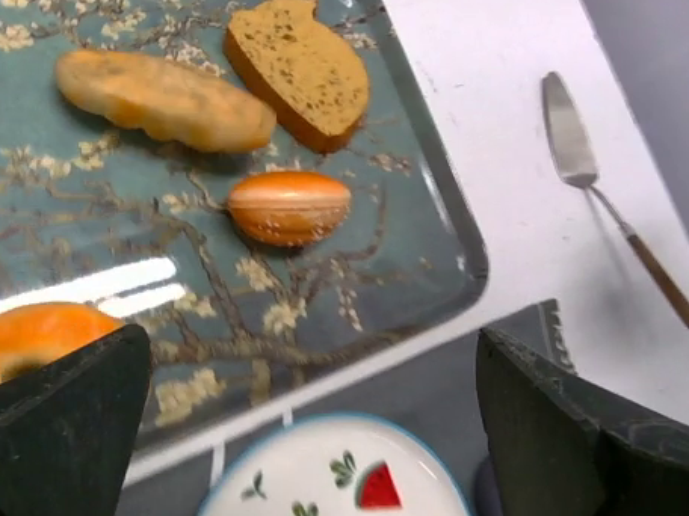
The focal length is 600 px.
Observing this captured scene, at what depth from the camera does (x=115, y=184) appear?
14.26 inches

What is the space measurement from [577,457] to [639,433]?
1.0cm

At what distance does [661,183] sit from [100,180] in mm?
591

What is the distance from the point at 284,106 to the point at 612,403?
13.98 inches

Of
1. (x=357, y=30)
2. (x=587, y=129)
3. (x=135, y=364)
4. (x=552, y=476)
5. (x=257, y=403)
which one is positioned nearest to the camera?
(x=552, y=476)

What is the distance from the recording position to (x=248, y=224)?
36.6cm

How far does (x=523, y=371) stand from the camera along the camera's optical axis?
0.365ft

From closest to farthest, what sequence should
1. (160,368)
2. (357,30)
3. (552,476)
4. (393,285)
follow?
(552,476) → (160,368) → (393,285) → (357,30)

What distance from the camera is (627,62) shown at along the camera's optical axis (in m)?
0.72

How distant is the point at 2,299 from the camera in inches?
12.43

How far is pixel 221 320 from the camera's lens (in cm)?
37.2

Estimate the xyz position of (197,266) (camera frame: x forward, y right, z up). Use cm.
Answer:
(37.3, -9.3, -0.5)

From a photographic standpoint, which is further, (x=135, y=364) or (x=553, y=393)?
(x=135, y=364)

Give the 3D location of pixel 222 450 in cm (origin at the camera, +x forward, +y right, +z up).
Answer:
(35.0, -7.3, -11.6)

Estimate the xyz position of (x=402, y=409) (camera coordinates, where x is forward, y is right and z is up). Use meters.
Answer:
(0.413, 0.041, -0.106)

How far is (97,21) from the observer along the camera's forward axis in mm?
388

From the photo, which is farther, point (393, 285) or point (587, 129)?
point (587, 129)

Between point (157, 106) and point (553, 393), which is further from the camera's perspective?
point (157, 106)

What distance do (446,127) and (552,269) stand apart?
0.16 metres

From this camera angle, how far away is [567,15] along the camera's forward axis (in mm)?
669

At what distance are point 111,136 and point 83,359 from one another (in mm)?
290

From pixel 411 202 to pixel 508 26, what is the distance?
0.26 metres

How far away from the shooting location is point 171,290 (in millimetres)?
362
